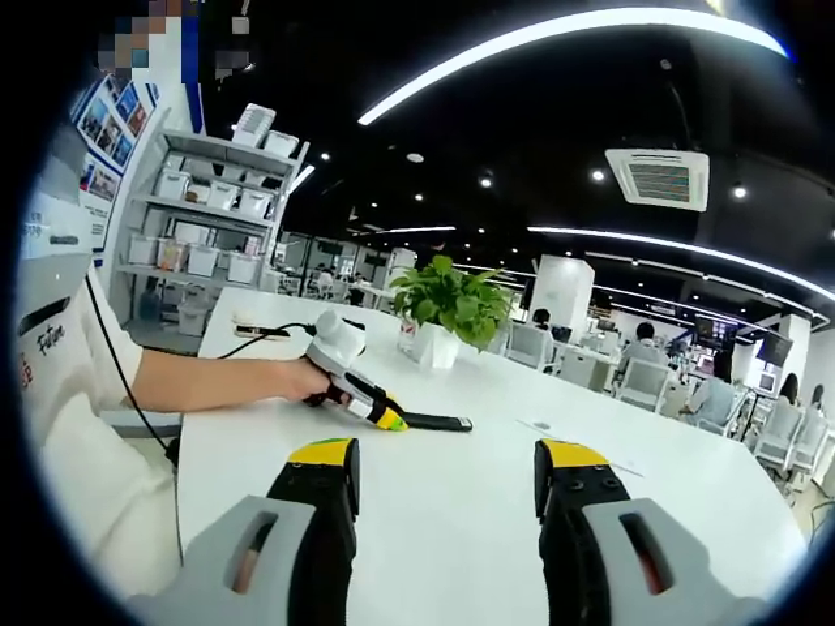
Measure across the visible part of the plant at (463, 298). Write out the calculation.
True size: about 33.2 cm
Endpoints: (406, 275), (507, 317)
Size in pixels = sqrt((507 - 406)^2 + (317 - 275)^2) = 109 px
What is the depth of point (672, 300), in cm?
437.9
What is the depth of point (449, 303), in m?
0.747
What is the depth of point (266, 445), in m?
0.245
